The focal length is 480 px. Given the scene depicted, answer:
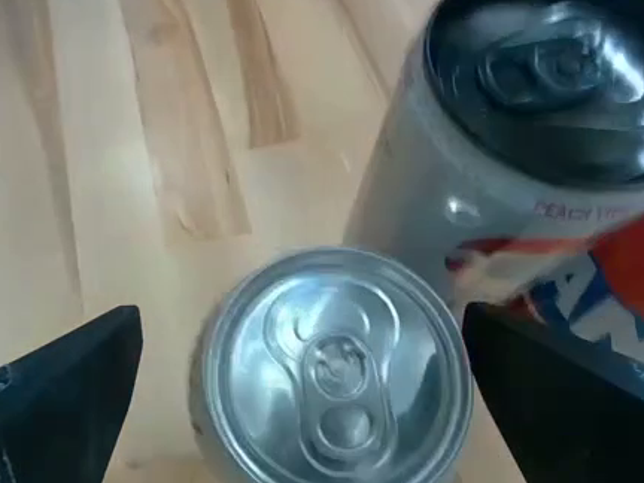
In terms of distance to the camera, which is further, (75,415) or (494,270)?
(494,270)

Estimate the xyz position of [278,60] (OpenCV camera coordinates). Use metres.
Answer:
(-0.027, -0.110, 0.293)

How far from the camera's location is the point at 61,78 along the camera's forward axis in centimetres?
27.0

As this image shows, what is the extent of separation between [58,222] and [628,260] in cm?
23.4

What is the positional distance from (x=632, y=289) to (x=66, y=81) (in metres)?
0.29

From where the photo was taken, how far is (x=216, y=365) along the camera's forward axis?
9.7 cm

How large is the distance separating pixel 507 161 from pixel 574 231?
20 millimetres

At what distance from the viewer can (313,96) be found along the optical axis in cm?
28.5

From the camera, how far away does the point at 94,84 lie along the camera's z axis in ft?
0.89

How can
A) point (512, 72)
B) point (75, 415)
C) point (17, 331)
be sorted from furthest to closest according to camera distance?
point (17, 331), point (512, 72), point (75, 415)

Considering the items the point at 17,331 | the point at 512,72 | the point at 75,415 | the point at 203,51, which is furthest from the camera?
the point at 203,51

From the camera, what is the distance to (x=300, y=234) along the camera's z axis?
0.804 ft

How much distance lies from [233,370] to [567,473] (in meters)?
0.06

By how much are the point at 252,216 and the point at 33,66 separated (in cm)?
16.7

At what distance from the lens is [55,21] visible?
289 mm

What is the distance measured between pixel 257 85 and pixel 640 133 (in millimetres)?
226

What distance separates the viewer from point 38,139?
251 millimetres

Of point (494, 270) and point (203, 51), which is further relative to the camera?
point (203, 51)

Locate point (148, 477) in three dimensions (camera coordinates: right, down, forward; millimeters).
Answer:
(-71, 97, 189)

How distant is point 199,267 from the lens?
23.1 centimetres

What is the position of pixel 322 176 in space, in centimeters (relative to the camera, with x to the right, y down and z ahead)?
(-0.1, -3.5, 26.2)

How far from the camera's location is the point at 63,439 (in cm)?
6.9

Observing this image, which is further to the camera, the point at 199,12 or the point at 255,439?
the point at 199,12
